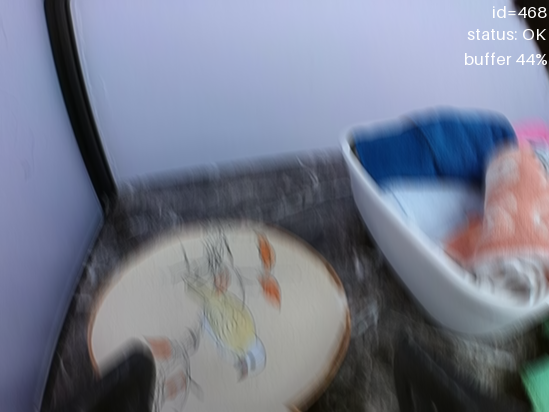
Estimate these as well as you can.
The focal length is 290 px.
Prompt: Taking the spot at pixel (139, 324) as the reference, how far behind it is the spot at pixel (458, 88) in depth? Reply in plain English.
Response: The front-to-back separation from the spot at pixel (139, 324) back to the spot at pixel (458, 88) is 247 mm.

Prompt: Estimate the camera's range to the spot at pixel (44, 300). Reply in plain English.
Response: From the lens, the spot at pixel (44, 300) is about 249 mm away.

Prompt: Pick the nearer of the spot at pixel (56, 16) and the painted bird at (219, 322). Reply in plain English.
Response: Of the spot at pixel (56, 16) and the painted bird at (219, 322), the shallower in depth is the painted bird at (219, 322).

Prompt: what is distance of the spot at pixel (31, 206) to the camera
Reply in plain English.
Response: Looking through the camera, the spot at pixel (31, 206) is about 257 mm away.

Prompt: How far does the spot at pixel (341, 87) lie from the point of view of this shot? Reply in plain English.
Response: The camera depth at the spot at pixel (341, 87) is 431 mm.

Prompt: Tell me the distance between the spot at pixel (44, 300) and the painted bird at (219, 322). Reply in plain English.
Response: The spot at pixel (44, 300) and the painted bird at (219, 322) are 212 mm apart.

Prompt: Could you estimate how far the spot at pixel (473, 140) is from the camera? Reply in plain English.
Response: The range from the camera to the spot at pixel (473, 140) is 225 mm.

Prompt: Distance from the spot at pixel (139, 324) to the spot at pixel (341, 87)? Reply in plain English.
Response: The Euclidean distance from the spot at pixel (341, 87) to the spot at pixel (139, 324) measures 424 mm.

